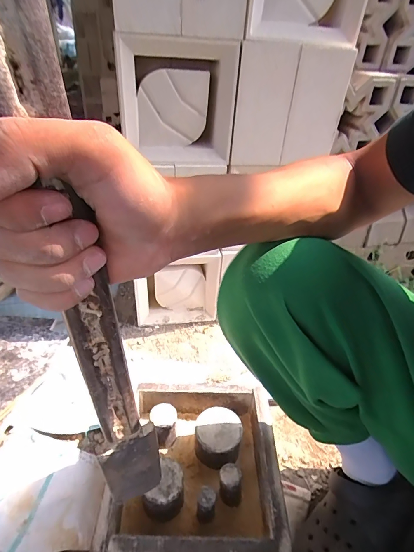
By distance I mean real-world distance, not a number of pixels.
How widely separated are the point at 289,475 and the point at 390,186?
20.03 inches

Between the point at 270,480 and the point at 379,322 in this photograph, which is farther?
the point at 270,480

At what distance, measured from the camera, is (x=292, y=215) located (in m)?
0.254

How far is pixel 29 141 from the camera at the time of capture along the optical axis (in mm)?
117

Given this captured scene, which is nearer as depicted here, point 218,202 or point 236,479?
point 218,202

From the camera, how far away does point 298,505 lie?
0.523 m

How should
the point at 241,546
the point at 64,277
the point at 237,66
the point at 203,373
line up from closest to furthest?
the point at 64,277, the point at 241,546, the point at 237,66, the point at 203,373

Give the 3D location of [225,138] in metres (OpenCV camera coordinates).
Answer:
(0.036, -0.264, 0.626)

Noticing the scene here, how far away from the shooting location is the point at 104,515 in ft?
1.334

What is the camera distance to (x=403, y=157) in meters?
0.269

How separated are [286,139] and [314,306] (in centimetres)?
48.9

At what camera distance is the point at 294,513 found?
515 millimetres

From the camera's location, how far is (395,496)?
45.0cm

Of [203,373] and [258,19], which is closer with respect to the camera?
[258,19]

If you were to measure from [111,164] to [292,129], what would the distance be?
0.591m

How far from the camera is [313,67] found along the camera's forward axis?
1.919 feet

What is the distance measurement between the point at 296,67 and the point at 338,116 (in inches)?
5.01

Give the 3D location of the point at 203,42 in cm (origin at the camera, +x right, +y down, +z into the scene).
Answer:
(-0.6, -38.3, 53.7)

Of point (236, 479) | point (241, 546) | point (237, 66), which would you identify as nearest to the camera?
point (241, 546)

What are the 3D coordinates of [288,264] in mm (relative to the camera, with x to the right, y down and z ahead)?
(65, -9, 260)

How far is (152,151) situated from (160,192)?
495 mm

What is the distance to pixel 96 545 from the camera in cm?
38.7
